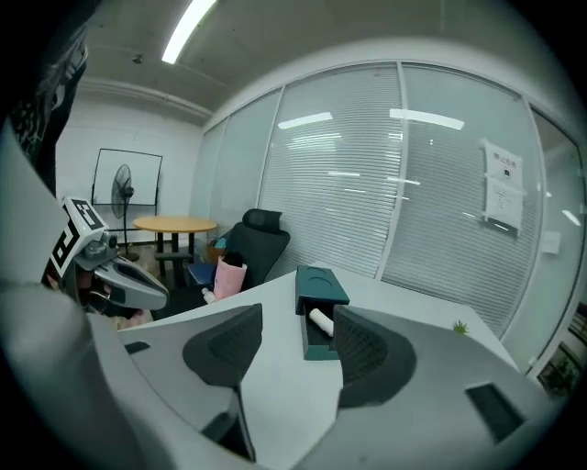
> Between the box at (321, 284) and the surface at (371, 211), which is nearer the lens?
The box at (321, 284)
> What's the depth to the white cylinder at (320, 318)? Measure in mm.
328 mm
> How far is the surface at (343, 256) from me, looking through this camera? Measure in mm.
877 mm
> How far off is the white cylinder at (320, 318) from the box at (321, 284)? Measure in mm.
142 mm
> The surface at (211, 257) is how far from the camera? Measure in mm.
1198 mm
> Which is further into the scene, the surface at (266, 236) or the surface at (174, 237)?
The surface at (174, 237)
